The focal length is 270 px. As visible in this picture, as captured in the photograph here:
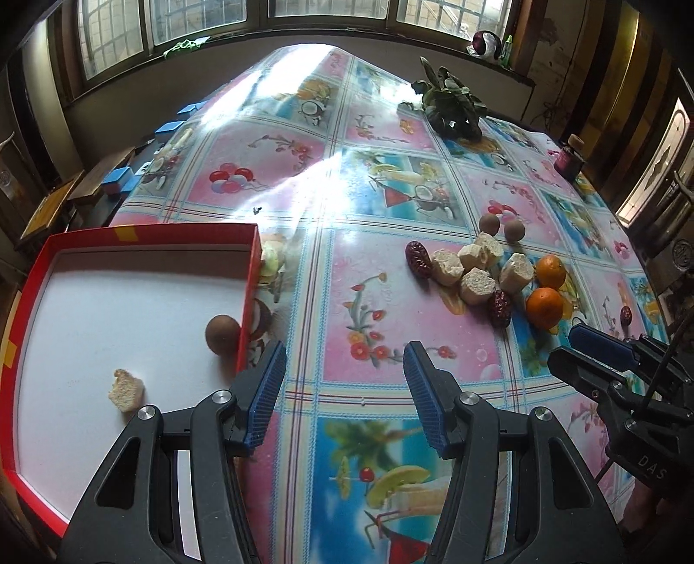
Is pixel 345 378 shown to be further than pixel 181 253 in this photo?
No

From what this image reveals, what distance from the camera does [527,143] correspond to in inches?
16.73

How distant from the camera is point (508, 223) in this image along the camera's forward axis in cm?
22.8

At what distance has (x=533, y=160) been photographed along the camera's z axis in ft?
1.23

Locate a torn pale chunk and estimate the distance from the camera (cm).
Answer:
(126, 389), 11.2 cm

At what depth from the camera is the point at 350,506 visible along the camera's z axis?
112 mm

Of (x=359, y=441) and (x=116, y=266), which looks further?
(x=116, y=266)

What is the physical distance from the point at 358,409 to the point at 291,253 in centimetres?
12.5

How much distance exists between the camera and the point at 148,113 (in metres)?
0.92

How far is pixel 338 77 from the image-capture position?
0.35 m

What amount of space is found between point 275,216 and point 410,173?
0.16 meters

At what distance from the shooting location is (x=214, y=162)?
0.24m

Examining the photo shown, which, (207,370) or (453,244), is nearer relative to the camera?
(207,370)

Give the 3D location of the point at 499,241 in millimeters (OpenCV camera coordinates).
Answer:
(157, -43, 234)

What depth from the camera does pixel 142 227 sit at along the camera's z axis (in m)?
0.17

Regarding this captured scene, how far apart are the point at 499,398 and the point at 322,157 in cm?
29.5

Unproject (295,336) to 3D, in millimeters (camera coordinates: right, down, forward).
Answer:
(-31, 34, 169)

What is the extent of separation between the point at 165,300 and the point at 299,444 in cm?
13.5

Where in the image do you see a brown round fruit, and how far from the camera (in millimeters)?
[222, 335], 137 millimeters
